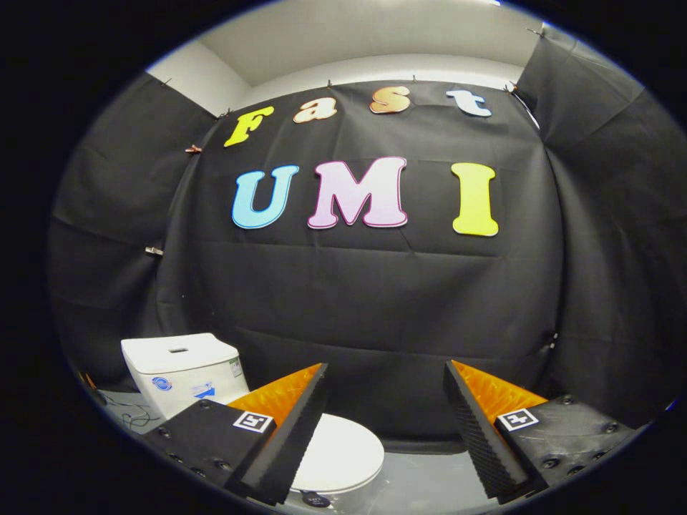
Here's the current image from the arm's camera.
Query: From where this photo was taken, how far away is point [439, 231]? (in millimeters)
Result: Roughly 612 mm.
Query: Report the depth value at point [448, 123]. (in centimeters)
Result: Maybe 67.1 cm.
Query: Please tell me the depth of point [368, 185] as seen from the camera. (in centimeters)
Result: About 71.7 cm from the camera.
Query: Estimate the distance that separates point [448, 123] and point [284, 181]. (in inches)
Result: It's about 26.1 in.
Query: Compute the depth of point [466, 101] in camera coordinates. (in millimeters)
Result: The camera is 660 mm from point [466, 101].
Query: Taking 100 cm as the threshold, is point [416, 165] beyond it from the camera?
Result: no
